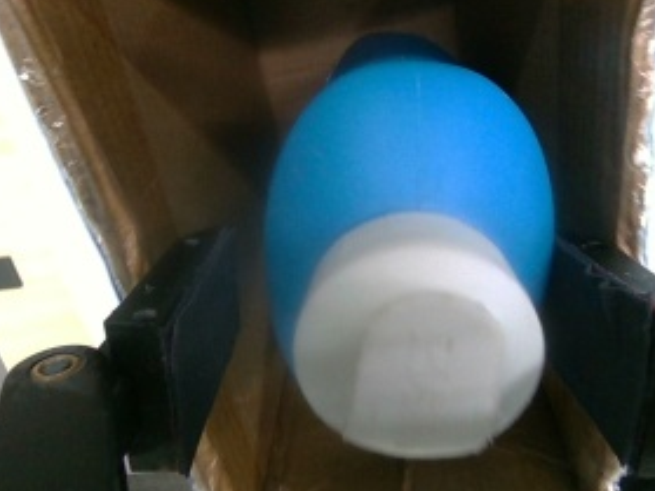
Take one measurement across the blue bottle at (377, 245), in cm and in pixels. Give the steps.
Actual size ≈ 4.7 cm
Opposite edges: (266, 236), (549, 260)
Apparent size = √((549 − 266)² + (260 − 236)²) = 284 px
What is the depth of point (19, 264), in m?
0.307
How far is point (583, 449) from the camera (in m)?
0.111
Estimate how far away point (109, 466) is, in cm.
5.2
